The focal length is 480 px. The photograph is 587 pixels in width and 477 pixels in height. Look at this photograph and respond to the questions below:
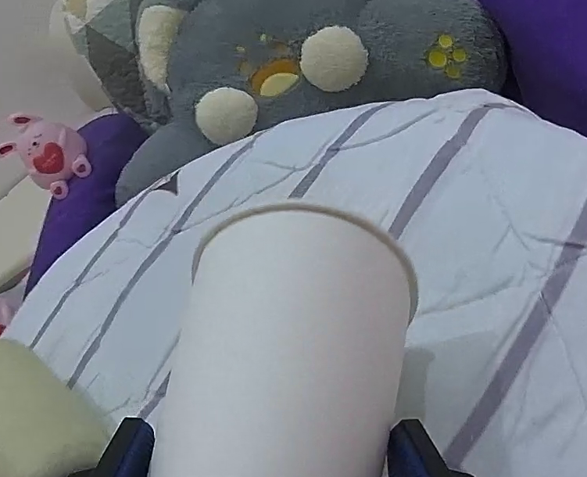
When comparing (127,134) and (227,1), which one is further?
(127,134)

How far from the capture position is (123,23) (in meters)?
0.74

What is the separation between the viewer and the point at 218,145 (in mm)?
699

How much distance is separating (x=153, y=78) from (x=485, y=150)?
0.64m

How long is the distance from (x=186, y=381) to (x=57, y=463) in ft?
0.32

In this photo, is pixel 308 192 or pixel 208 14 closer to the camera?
pixel 308 192

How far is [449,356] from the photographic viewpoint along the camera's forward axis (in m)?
0.15

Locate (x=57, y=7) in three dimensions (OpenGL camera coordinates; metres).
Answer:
(-0.450, 0.473, -0.793)

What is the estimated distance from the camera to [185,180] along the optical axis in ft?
0.95

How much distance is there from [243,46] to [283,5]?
0.263 feet

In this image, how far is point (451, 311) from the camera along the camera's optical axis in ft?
0.52

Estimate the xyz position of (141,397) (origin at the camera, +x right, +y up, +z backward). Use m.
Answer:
(-0.071, -0.073, -0.208)

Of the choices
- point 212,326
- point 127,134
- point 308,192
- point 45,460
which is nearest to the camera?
point 212,326

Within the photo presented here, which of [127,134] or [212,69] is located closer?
[212,69]

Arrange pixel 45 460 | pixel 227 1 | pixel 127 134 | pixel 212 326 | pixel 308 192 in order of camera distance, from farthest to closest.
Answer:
pixel 127 134 > pixel 227 1 > pixel 308 192 > pixel 45 460 > pixel 212 326

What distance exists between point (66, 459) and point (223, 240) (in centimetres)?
11.1

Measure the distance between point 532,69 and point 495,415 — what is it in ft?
1.50

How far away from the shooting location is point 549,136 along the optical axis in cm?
18.1

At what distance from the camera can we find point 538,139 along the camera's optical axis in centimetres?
18.2

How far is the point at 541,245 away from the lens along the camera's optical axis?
0.15 metres

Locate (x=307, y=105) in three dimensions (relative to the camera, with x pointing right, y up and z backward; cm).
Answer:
(2.0, 18.4, -65.2)

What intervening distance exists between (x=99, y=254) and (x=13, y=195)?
3.746ft

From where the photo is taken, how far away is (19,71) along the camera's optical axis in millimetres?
964
